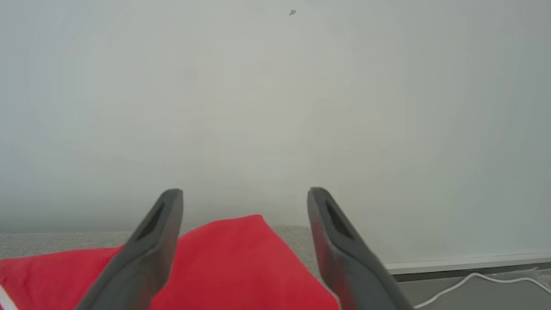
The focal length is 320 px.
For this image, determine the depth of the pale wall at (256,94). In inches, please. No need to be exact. approx. 16 inches
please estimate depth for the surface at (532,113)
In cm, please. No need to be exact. approx. 52 centimeters
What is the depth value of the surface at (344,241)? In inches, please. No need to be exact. approx. 3 inches
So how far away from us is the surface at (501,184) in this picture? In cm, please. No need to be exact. approx. 58 centimeters
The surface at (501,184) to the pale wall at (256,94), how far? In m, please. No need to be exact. approx. 0.48 meters
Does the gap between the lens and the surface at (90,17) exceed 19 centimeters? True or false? true
